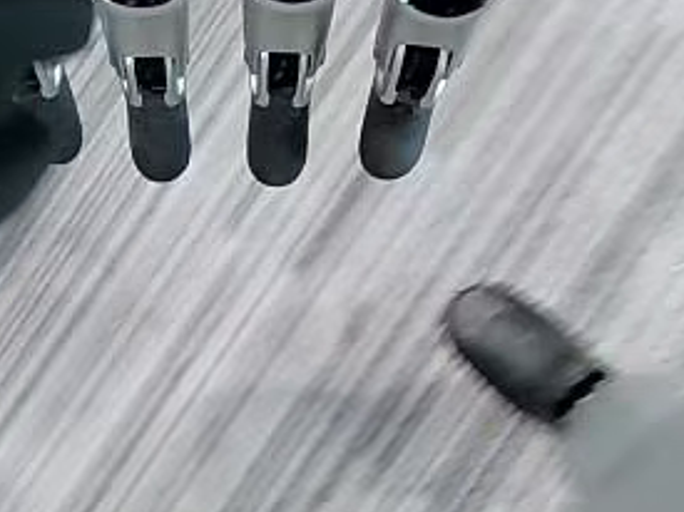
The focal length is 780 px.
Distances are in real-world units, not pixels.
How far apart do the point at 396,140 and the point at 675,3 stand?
1.775 ft

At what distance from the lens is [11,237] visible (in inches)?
25.30

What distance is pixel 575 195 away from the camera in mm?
628

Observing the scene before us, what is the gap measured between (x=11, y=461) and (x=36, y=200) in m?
0.22

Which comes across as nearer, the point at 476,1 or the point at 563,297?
the point at 476,1

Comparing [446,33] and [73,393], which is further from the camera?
[73,393]

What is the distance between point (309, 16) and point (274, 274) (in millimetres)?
474

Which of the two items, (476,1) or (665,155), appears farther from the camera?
(665,155)

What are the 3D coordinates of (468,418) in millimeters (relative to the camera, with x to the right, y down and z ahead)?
(94, 123, 595)

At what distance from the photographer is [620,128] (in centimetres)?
63.6

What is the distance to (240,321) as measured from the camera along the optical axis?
0.62 metres

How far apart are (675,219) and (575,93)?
0.394 ft

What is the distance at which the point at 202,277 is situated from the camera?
2.055 ft

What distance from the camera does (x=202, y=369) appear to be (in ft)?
2.01

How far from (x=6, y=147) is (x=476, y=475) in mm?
565

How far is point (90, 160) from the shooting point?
2.141ft

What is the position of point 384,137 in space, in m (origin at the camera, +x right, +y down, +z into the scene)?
(0.009, -0.027, 0.190)

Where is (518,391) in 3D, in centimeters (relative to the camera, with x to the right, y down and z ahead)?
(11.4, 9.0, 52.6)

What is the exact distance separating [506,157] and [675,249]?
0.14 metres

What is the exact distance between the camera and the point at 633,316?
23.94 inches

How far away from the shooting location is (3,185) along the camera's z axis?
66mm
